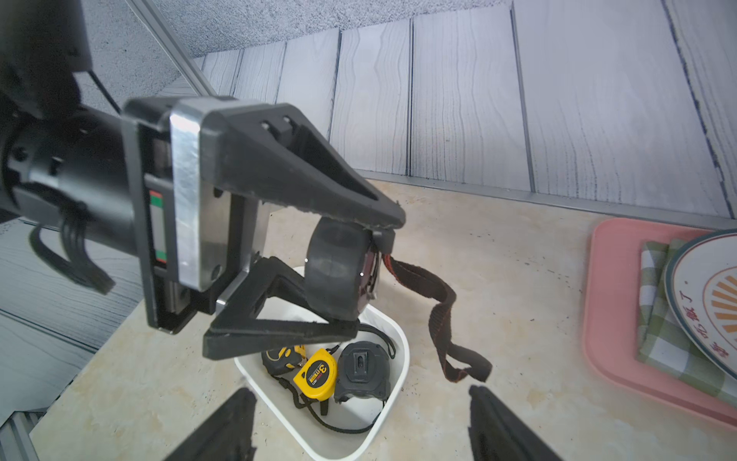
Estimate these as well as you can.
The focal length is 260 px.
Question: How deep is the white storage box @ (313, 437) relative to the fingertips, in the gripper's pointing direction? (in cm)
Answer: Roughly 11.1 centimeters ahead of the tips.

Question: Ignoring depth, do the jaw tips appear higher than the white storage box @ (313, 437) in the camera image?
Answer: Yes.

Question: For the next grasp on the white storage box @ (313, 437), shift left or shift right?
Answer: Should be left.

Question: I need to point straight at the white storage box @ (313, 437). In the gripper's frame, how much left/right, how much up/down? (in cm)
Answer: It's 5.9 centimeters left and 22.9 centimeters down.

